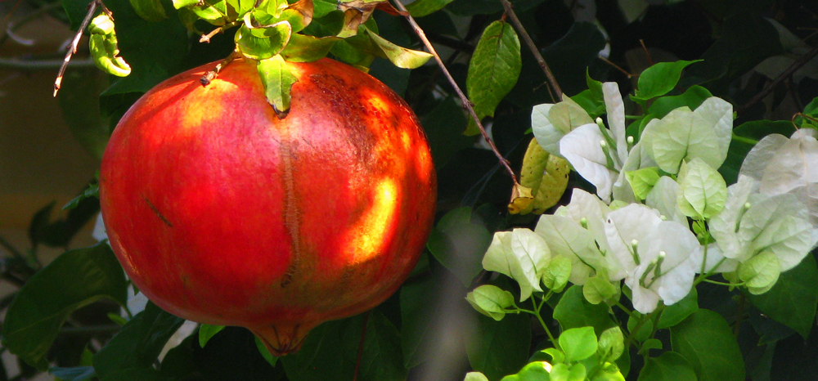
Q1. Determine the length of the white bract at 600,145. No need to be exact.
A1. 4 cm

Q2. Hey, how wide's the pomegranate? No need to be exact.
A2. 10 cm

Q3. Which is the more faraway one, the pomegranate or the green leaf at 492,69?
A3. the green leaf

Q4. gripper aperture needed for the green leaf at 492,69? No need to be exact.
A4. 2 cm

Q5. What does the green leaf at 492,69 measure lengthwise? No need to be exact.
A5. 4 cm

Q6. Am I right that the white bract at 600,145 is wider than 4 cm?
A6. no

